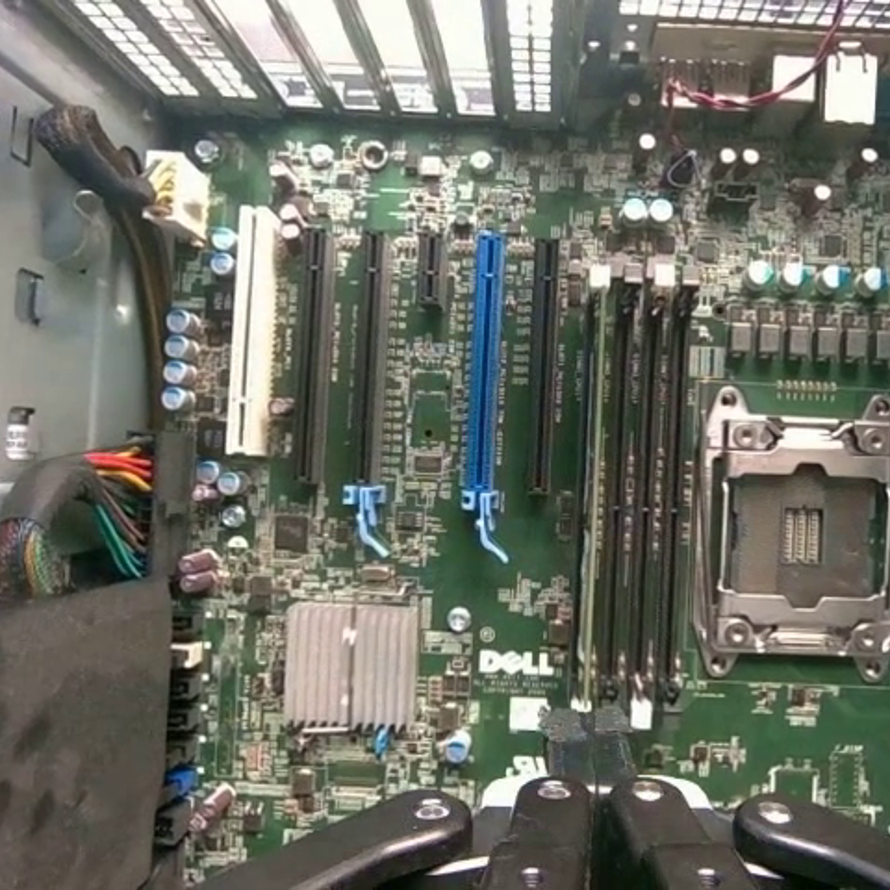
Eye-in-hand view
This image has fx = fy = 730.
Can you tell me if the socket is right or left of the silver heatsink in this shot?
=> Right
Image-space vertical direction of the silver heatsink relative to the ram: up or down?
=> Down
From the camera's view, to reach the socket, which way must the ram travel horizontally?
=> Right
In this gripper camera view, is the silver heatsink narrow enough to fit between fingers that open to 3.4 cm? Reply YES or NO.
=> NO
